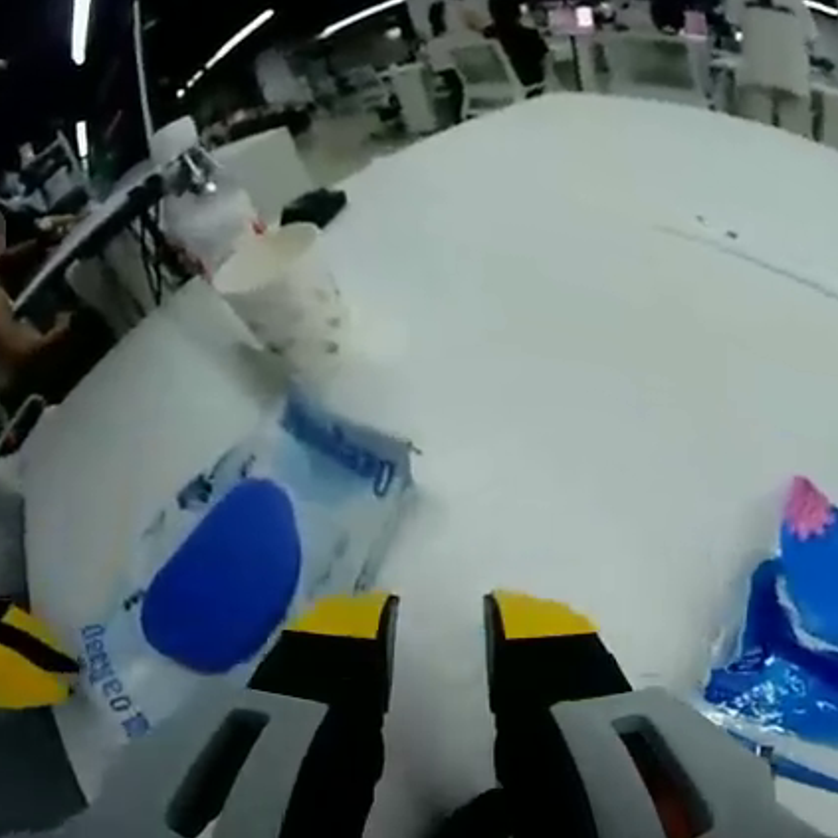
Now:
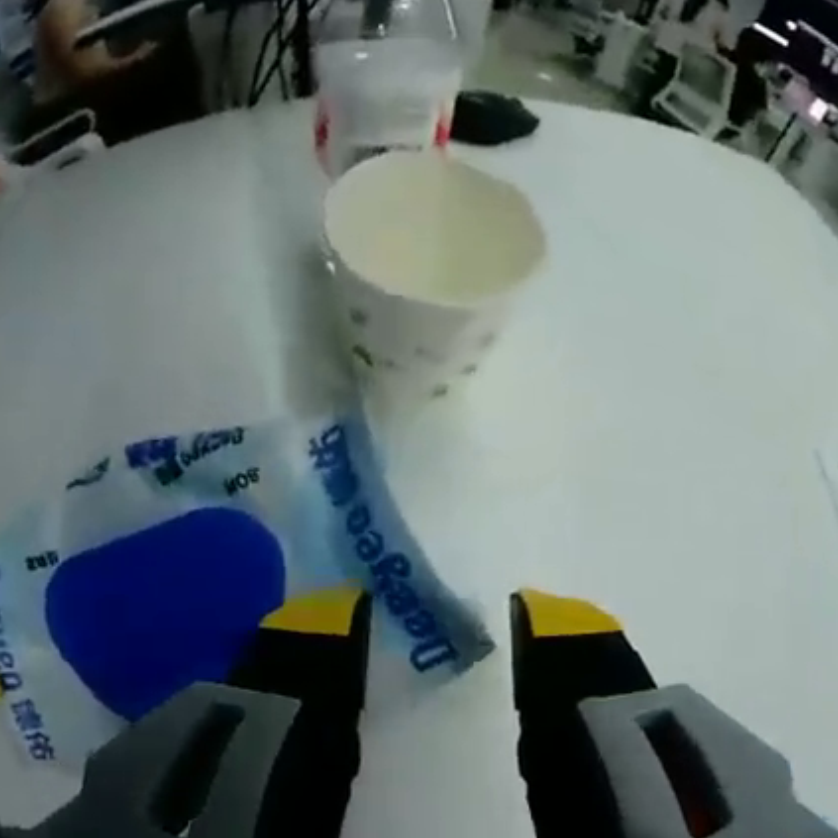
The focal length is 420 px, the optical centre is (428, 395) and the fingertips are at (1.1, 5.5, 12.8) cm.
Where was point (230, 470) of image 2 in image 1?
[238, 464]
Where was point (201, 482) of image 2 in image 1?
[224, 483]
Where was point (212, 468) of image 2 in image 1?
[227, 470]
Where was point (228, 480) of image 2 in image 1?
[240, 469]
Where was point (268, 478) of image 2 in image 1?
[262, 453]
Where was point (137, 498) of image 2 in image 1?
[189, 518]
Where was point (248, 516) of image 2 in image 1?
[258, 476]
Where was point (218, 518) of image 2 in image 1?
[240, 488]
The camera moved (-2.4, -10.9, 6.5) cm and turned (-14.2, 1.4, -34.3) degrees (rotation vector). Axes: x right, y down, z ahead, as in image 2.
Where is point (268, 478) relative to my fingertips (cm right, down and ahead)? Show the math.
In image 1: (262, 453)
Lens distortion: small
Corrected for the turn = (262, 453) rotated by (14.2, -1.4, 34.3) degrees = (273, 244)
Parallax in y = 244 - 478 = -234 px
Pixels from centre = 244 - 395 = -151 px
Depth = (focal length · move down - pixels from centre · move ahead) / parallax = (420 · (-10.9) - (-151) · 6.5) / (-234) = (-4578 - (-981.5)) / (-234) = -3596.5 / (-234) = 15.4 cm
Right of the camera ≈ -6.3 cm
Down from the camera ≈ 3.3 cm
Offset = (right, down, depth) - fingertips = (-6.3, 3.3, 15.4) - (1.1, 5.5, 12.8) = (-7.4, -2.2, 2.6) cm
If I closed now, would that point be between the fingertips? no
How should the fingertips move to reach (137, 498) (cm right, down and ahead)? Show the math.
In image 1: (189, 518)
Lens distortion: too large to triangulate
Estimated depth ≈ 13.4 cm
Right of the camera ≈ -11.6 cm
Down from the camera ≈ 4.1 cm
Offset = (right, down, depth) - fingertips = (-11.6, 4.1, 13.4) - (1.1, 5.5, 12.8) = (-12.7, -1.4, 0.6) cm
If I closed now, would that point be between the fingertips? no
